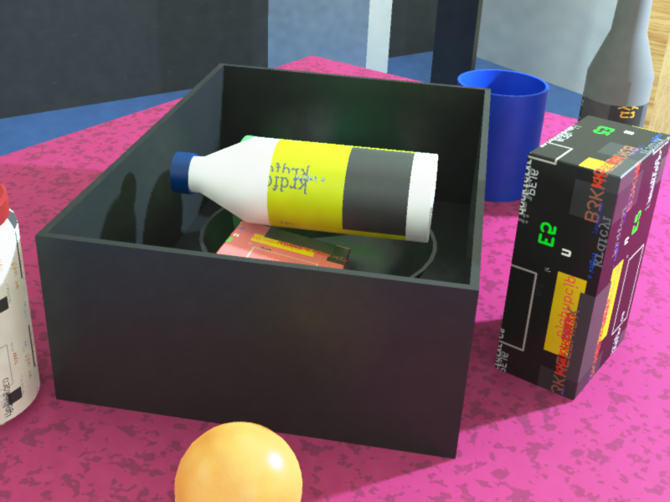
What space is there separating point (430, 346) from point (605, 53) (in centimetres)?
42.2

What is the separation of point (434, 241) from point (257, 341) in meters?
0.225

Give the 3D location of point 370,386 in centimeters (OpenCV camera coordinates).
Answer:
(2.1, 8.1, 52.4)

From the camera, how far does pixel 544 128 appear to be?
1082mm

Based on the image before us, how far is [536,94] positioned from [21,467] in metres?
0.567

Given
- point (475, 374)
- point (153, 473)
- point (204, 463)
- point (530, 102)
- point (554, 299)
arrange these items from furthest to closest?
point (530, 102)
point (475, 374)
point (554, 299)
point (153, 473)
point (204, 463)

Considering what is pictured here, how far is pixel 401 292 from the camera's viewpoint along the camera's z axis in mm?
490

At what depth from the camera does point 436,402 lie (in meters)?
0.520

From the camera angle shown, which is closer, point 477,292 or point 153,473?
point 477,292

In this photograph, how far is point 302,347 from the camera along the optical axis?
1.703ft

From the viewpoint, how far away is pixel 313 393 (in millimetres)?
533

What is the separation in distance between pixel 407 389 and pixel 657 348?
9.50 inches

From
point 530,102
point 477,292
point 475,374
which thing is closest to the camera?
point 477,292

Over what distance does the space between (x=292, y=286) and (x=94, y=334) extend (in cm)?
13.5

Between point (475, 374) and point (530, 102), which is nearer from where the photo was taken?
point (475, 374)

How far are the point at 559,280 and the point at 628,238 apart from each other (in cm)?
5.7

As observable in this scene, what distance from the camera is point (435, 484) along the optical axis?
51.7 cm

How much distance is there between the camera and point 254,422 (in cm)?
55.2

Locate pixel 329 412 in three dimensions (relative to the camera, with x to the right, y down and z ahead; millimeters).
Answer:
(-3, 99, 538)

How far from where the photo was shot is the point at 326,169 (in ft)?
1.951

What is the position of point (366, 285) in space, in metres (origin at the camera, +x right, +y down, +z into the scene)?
(0.018, 0.020, 0.492)

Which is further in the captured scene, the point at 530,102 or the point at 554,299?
the point at 530,102

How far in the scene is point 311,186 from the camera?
1.950ft
